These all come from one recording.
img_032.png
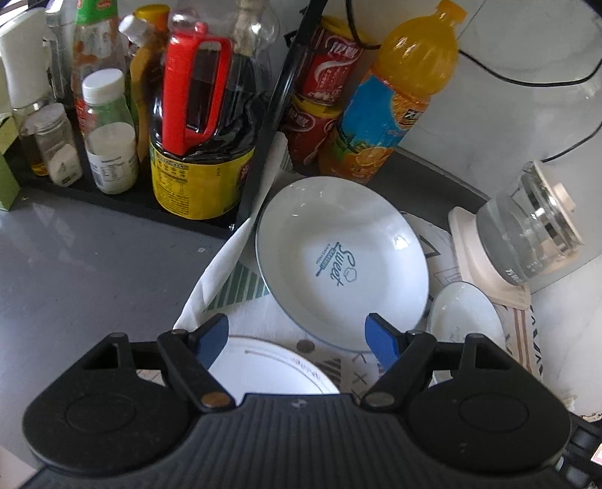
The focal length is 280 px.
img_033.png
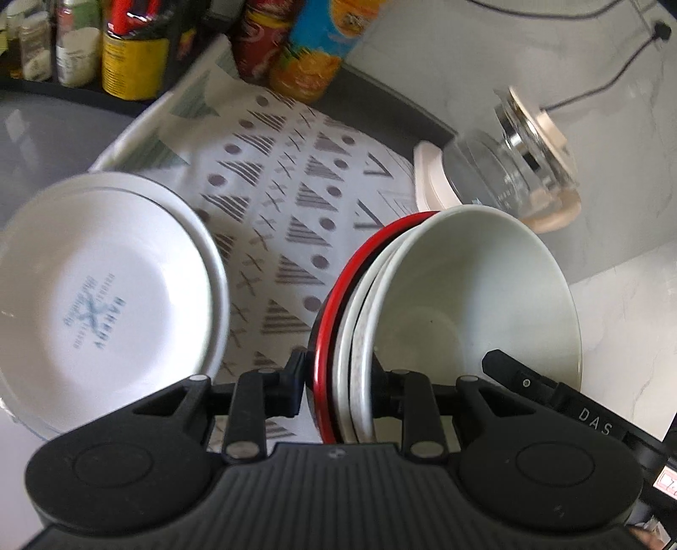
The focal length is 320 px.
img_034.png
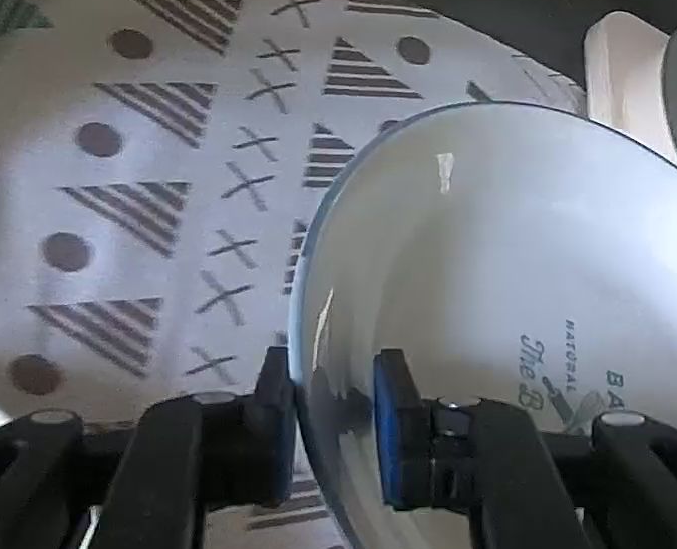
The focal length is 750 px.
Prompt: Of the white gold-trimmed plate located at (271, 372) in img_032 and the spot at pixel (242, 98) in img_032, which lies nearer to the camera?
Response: spot at pixel (242, 98) in img_032

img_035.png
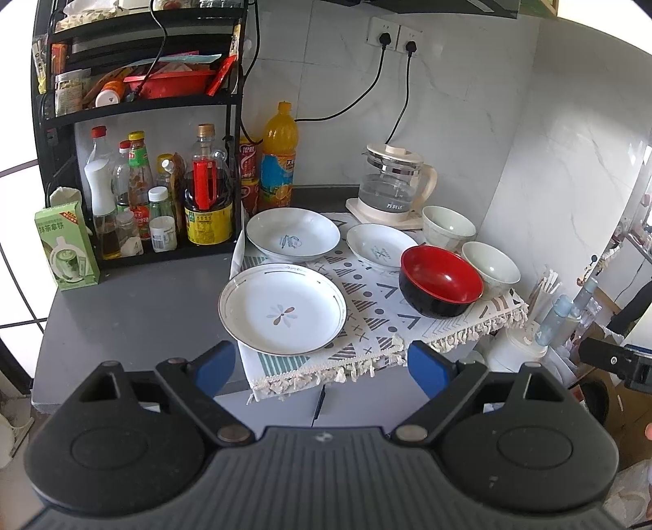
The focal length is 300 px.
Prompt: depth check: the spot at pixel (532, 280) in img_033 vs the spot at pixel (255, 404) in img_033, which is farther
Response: spot at pixel (532, 280) in img_033

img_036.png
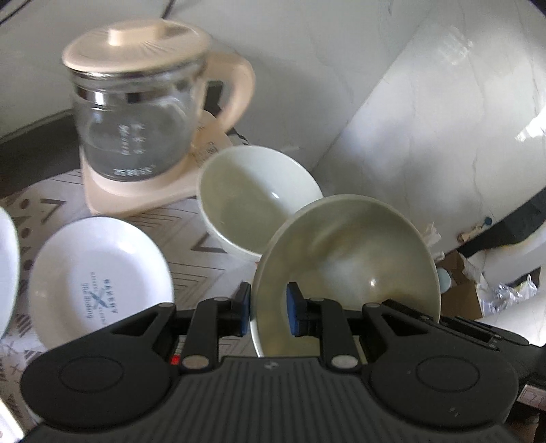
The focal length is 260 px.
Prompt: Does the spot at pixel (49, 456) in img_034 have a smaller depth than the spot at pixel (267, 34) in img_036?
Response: yes

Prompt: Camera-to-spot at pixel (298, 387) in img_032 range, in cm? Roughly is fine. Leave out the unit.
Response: 22

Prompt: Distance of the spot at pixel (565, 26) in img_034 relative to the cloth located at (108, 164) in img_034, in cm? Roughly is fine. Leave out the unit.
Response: 26

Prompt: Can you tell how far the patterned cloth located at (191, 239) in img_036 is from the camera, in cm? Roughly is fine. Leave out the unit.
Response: 30

